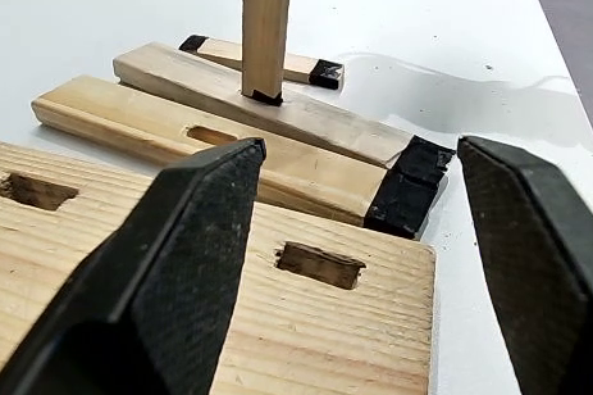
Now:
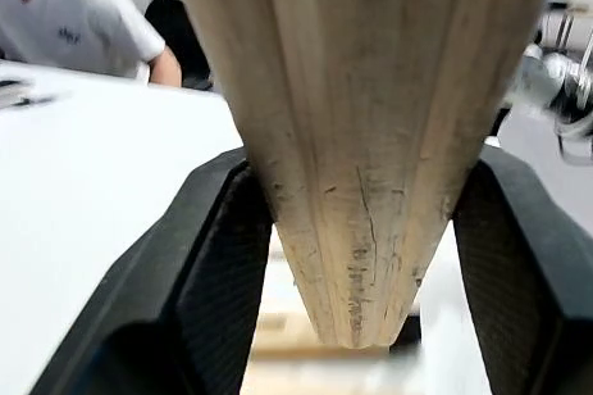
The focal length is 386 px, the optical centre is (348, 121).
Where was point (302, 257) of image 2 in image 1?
moved
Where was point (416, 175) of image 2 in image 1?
moved
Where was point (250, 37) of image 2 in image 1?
moved
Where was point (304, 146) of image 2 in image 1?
moved
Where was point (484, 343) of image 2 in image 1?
on the gripper
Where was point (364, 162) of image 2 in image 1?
moved
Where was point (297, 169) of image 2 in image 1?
moved
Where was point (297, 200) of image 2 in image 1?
moved
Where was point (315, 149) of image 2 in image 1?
moved
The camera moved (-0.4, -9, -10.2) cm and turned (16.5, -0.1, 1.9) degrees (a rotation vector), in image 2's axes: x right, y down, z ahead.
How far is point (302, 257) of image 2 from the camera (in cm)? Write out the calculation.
Match in image 1: it moved, so can't triangulate
Depth ≈ 9.6 cm
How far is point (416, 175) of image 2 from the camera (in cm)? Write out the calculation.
Match in image 1: it moved, so can't triangulate
Depth ≈ 6.9 cm
